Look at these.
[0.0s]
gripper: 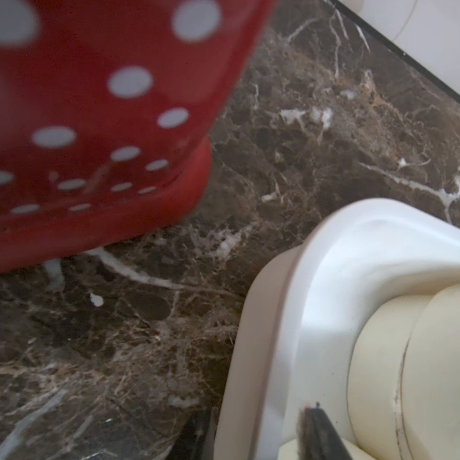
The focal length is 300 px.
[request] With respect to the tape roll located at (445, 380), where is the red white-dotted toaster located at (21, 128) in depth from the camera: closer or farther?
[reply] Closer
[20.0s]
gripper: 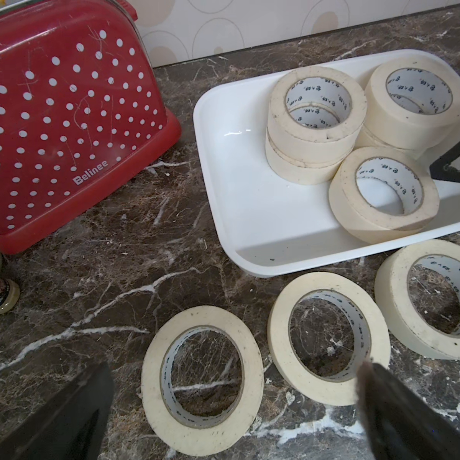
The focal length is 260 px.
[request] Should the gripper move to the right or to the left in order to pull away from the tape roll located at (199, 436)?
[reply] Right
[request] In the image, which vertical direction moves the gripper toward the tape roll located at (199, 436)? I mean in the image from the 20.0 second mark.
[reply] Down
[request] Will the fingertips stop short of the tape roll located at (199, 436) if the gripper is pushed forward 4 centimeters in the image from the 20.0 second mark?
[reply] Yes
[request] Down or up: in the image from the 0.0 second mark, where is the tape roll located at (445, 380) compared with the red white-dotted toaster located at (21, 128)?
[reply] Down
